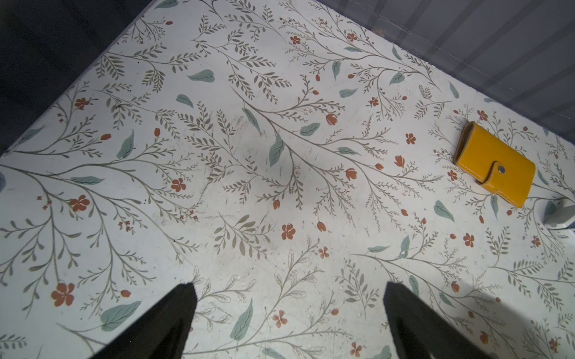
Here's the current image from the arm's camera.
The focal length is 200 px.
How far past the fingertips, in the pointing direction, is the yellow wallet near (x=495, y=164)?
A) 0.189 meters B) 0.092 meters
Answer:
A
am i left of the yellow wallet near (x=495, y=164)
A) No B) Yes
Answer:
B
